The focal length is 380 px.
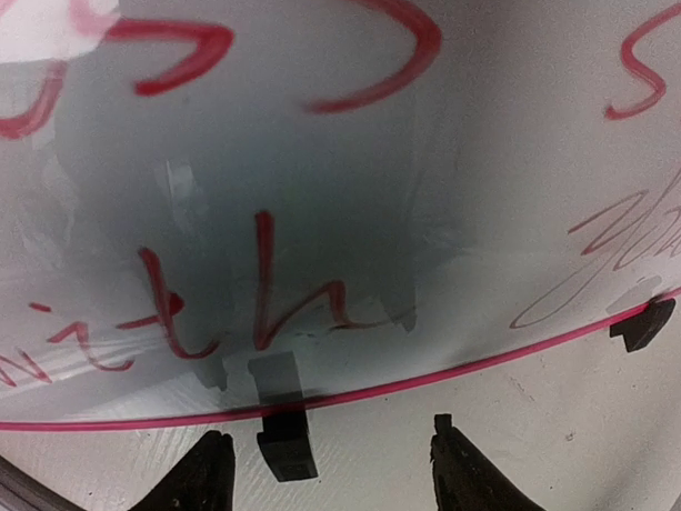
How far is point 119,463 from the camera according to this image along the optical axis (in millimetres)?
118

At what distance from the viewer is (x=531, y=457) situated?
15.2 centimetres

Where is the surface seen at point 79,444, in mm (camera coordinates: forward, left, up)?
(115, 103, -76)

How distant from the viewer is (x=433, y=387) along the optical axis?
0.455 feet

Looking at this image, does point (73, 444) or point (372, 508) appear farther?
point (372, 508)

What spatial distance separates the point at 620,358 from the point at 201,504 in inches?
7.85

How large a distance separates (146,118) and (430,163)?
0.04m

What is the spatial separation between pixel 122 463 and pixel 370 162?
0.485 feet

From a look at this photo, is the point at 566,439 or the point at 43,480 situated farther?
the point at 566,439

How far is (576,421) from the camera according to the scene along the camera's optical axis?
0.512ft

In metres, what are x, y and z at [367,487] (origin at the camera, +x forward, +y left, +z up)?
(0.137, -0.011, -0.095)

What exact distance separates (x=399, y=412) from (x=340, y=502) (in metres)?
0.05

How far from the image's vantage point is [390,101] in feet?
0.13

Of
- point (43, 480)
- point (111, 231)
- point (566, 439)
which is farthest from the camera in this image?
point (566, 439)

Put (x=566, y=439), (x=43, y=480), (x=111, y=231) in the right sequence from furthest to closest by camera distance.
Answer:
(x=566, y=439) > (x=43, y=480) > (x=111, y=231)

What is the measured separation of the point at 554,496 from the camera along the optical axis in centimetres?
15.9

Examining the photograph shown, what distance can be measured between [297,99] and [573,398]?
0.19m

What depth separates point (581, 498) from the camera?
165 mm

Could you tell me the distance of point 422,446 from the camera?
0.460 feet

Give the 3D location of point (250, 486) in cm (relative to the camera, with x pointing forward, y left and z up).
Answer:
(12.8, 3.5, -9.0)

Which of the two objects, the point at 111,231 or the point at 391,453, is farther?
the point at 391,453

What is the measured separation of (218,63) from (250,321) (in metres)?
0.05

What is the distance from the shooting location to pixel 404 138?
4.5 centimetres
